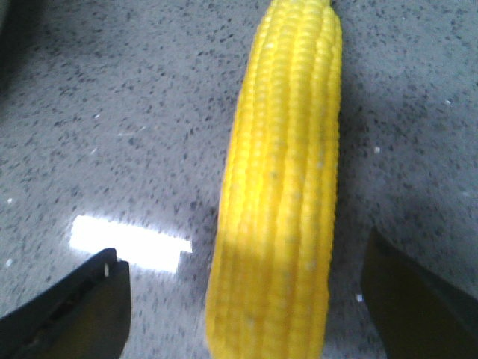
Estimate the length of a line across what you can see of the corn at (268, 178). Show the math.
Actual size ≈ 4.6 cm
Edges: (224, 175), (335, 184)
Size in the image = √((335 − 224)² + (184 − 175)²) = 111 px
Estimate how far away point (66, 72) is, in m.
0.204
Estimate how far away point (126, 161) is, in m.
0.196
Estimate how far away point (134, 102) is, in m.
0.199
